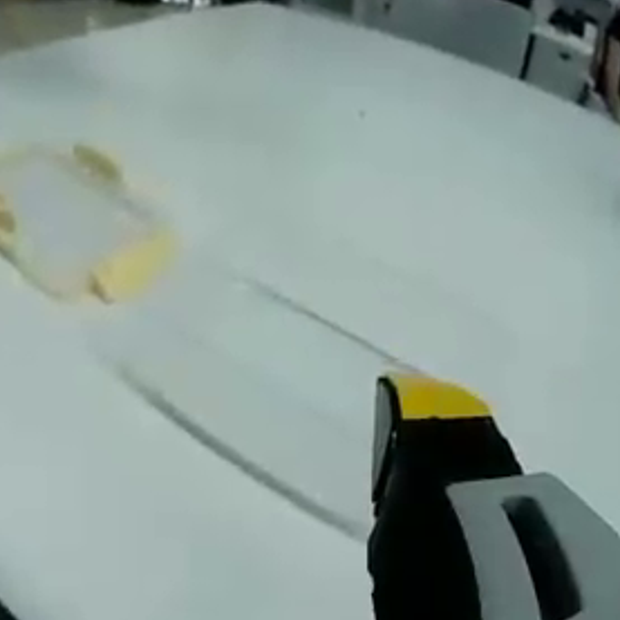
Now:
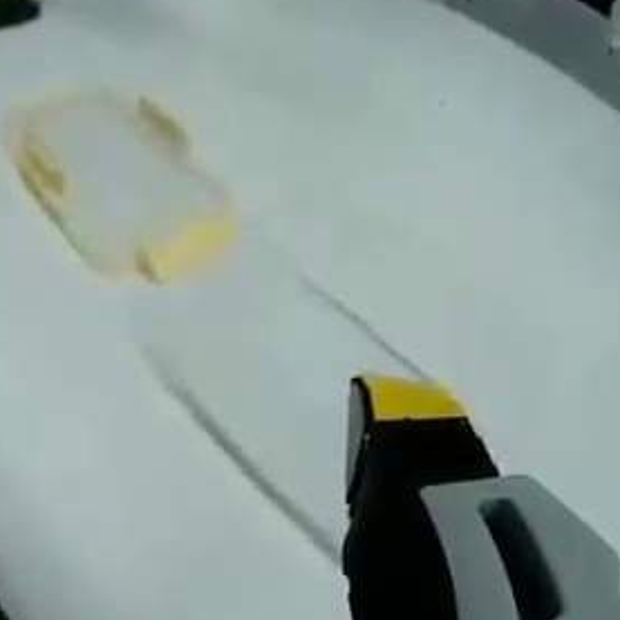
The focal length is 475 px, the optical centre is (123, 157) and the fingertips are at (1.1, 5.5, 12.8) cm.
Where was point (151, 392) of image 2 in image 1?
[120, 398]
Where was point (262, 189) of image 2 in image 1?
[201, 212]
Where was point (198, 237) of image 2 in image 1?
[144, 259]
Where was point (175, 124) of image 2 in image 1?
[111, 163]
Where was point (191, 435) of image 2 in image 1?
[170, 436]
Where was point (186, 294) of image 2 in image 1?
[140, 309]
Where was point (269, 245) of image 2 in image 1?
[212, 258]
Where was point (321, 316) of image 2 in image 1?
[274, 314]
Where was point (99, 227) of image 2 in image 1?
[49, 258]
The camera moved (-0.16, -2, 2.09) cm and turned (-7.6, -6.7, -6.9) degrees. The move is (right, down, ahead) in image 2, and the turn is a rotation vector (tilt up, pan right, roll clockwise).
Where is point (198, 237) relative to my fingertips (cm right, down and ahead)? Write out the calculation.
In image 1: (144, 259)
Lens distortion: small
Without the rotation = (144, 259) rotated by (7.6, 6.7, 6.9) degrees = (191, 200)
Shift in y = 200 - 237 = -37 px
Pixels from centre = 200 - 157 = 43 px
Depth = (focal length × move down - pixels from centre × move ahead) / shift = (475 × (-2) - 43 × 2.09) / (-37) = (-950 - 89.87) / (-37) = -1039.87 / (-37) = 28.1 cm
Right of the camera = (x - centre x) × depth / focal length = (198 - 123) × 28.1 / 475 = 4.4 cm
Down from the camera = (y - centre y) × depth / focal length = (237 - 157) × 28.1 / 475 = 4.7 cm
From the fingertips = (right, down, depth) - fingertips = (4.4, 4.7, 28.1) - (1.1, 5.5, 12.8) = (3.3, -0.8, 15.3) cm
Between the fingers? no
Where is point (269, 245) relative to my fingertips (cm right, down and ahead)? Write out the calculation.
In image 1: (212, 258)
Lens distortion: small
Without the rotation = (212, 258) rotated by (7.6, 6.7, 6.9) degrees = (259, 209)
Shift in y = 209 - 245 = -36 px
Pixels from centre = 209 - 157 = 52 px
Depth = (focal length × move down - pixels from centre × move ahead) / shift = (475 × (-2) - 52 × 2.09) / (-36) = (-950 - 108.68) / (-36) = -1058.68 / (-36) = 29.4 cm
Right of the camera ≈ 9.5 cm
Down from the camera ≈ 5.7 cm
From the fingertips = (right, down, depth) - fingertips = (9.5, 5.7, 29.4) - (1.1, 5.5, 12.8) = (8.4, 0.2, 16.6) cm
Between the fingers? no
